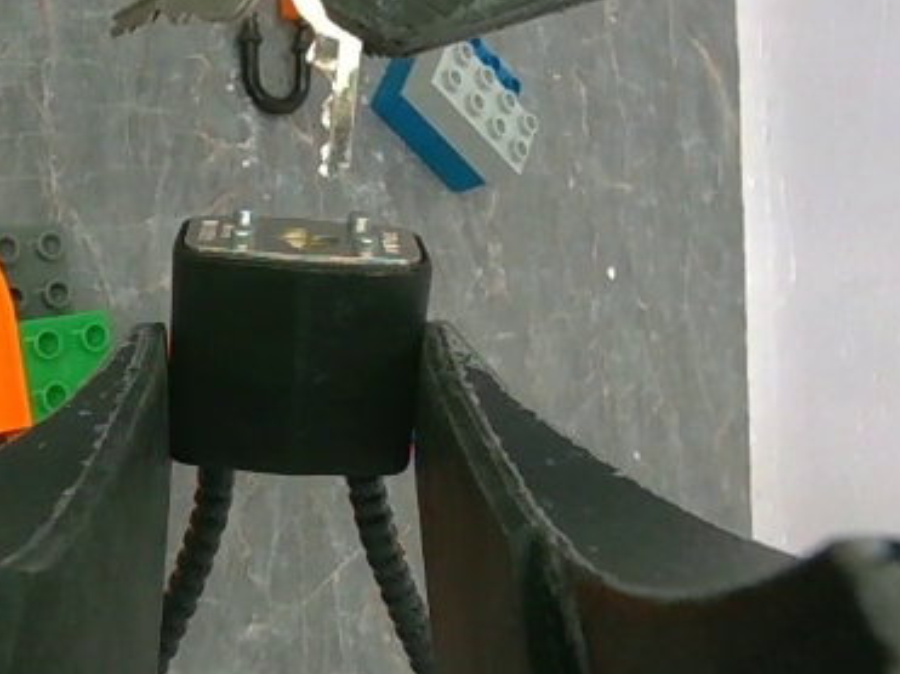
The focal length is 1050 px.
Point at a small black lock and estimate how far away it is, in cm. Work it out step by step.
Pixel: (299, 292)
Edge pixels: (292, 474), (303, 222)
Size in pixels = sqrt((303 - 292)^2 + (474 - 222)^2) = 252 px
True size: about 3.3 cm
Distance from the camera = focal length * true size / size in pixels = 1050 * 3.3 / 252 = 13.8 cm
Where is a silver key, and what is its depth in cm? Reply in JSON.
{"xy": [335, 49], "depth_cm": 13.5}
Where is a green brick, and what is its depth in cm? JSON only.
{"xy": [64, 340], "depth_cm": 31.8}
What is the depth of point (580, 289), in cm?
55.2
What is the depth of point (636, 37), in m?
0.640
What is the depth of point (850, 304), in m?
0.651
